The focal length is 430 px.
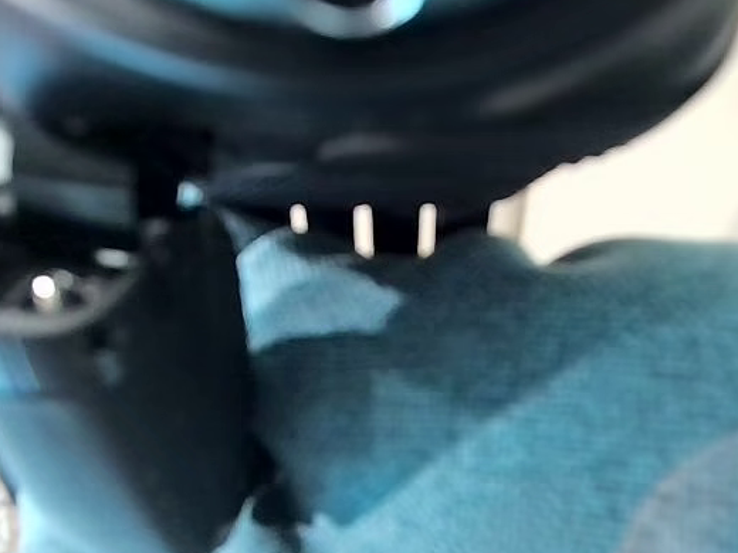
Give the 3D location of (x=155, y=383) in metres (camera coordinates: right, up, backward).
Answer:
(-0.031, -0.016, -0.064)

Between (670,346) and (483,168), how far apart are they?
1.69 inches

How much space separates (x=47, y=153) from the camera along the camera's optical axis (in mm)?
59

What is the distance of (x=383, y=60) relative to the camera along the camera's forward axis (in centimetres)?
5.0

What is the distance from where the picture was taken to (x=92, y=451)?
0.064m

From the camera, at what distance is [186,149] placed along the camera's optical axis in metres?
0.064

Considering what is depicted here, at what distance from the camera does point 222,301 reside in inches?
2.88

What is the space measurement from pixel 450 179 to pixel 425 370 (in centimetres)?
3.4

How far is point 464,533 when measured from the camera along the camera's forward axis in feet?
0.214

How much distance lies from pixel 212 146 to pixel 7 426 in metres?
0.049

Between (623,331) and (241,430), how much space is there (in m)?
0.071

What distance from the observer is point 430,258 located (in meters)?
0.093

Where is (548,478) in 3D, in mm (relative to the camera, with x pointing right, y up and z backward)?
(28, -32, -64)

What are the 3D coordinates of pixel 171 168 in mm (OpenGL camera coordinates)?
(-29, 16, -64)

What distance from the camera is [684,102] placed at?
0.062 meters

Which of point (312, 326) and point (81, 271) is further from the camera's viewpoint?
point (312, 326)

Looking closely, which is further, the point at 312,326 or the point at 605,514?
the point at 312,326

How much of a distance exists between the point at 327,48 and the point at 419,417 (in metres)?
0.057

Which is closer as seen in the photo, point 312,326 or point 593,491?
point 593,491

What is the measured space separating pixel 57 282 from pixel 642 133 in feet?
0.294

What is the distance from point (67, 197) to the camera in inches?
2.36
